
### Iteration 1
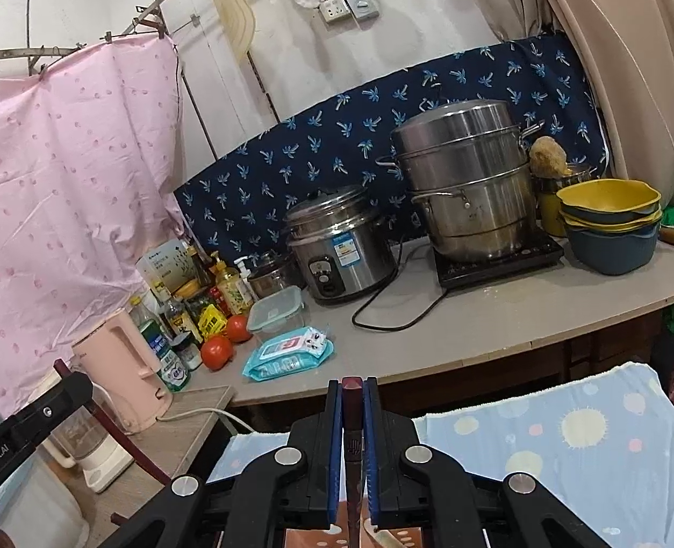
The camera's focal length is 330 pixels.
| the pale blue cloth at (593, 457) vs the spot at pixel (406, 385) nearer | The pale blue cloth at (593, 457). |
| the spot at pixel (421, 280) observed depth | 31 inches. |
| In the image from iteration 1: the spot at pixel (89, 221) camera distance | 31 inches. |
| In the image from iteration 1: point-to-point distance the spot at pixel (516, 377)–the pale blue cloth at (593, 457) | 13 inches. |

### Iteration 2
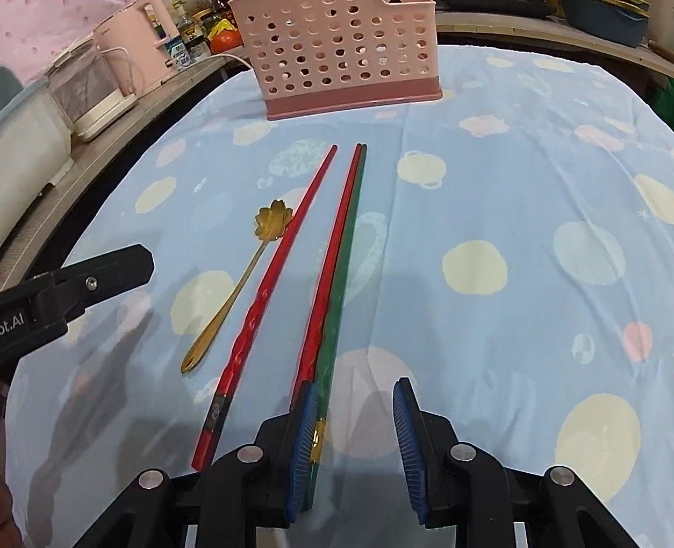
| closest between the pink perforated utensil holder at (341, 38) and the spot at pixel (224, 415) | The spot at pixel (224, 415). |
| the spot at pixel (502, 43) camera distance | 19 inches. |
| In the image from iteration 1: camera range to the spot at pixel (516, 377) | 22 inches. |
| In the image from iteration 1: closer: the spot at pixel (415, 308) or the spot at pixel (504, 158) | The spot at pixel (504, 158). |
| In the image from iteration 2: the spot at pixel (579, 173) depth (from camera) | 7 inches. |
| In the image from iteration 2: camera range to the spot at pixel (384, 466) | 4 inches. |
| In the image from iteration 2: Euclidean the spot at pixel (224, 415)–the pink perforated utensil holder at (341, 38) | 12 inches. |
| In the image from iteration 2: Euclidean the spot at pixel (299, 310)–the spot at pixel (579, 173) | 8 inches. |
